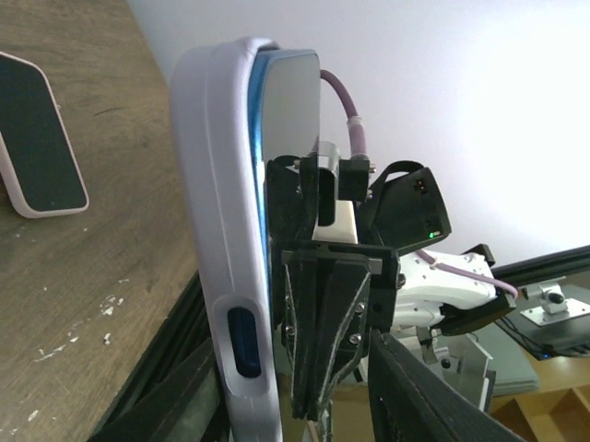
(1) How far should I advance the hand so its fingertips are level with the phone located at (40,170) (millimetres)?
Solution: Roughly 240 millimeters
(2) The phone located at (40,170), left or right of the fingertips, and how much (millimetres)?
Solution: Left by 234 millimeters
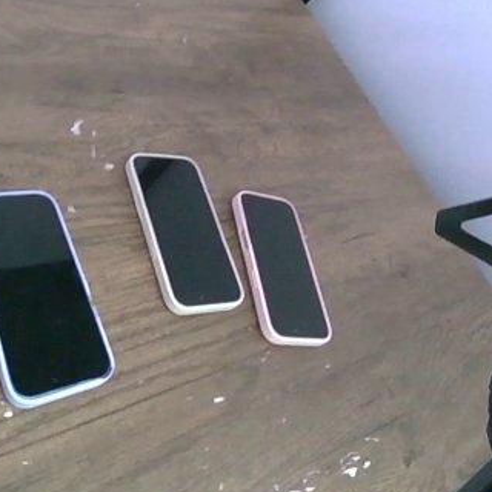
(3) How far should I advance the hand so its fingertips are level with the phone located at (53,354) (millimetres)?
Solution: Roughly 236 millimeters
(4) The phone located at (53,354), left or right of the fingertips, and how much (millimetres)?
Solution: Left by 100 millimeters
